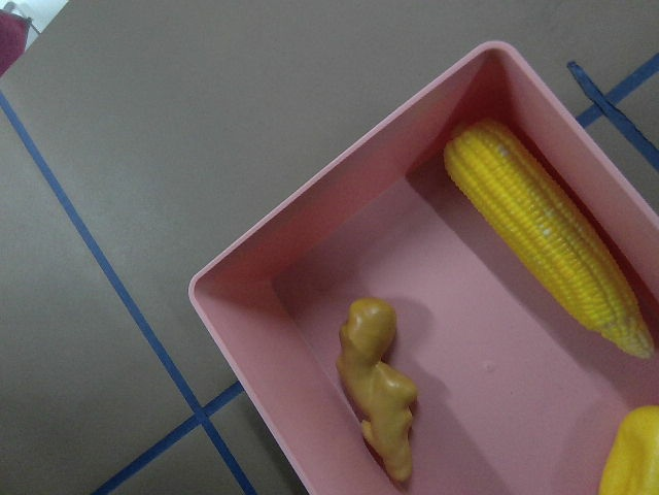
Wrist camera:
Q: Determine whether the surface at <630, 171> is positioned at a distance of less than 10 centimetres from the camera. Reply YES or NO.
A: NO
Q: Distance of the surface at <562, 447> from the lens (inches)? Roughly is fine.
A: 13
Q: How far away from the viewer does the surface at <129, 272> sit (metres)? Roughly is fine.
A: 0.44
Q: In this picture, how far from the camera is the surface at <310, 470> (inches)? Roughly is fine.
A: 11
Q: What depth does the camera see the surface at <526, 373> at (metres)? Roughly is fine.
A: 0.34
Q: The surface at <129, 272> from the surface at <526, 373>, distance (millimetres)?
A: 349
